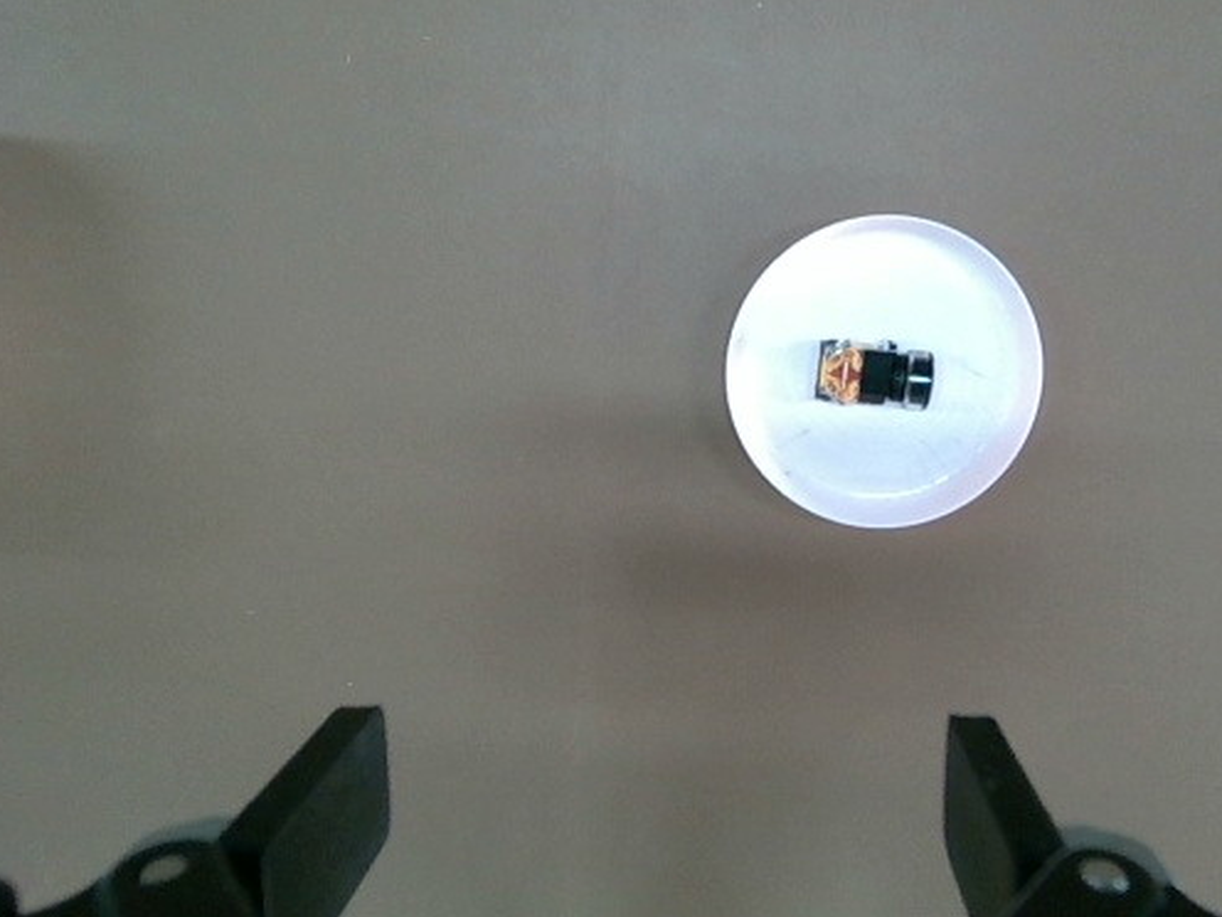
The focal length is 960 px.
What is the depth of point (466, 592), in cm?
60.2
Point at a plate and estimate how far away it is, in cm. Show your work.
Pixel: (875, 277)
Endpoints: (725, 370), (1040, 370)
Apparent size = 1040 - 725 = 315 px
Physical size ≈ 18.5 cm
Distance from the camera = focal length × physical size / apparent size = 960 × 18.5 / 315 = 56.4 cm
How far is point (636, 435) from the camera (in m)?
0.585
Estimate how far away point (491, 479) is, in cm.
59.0
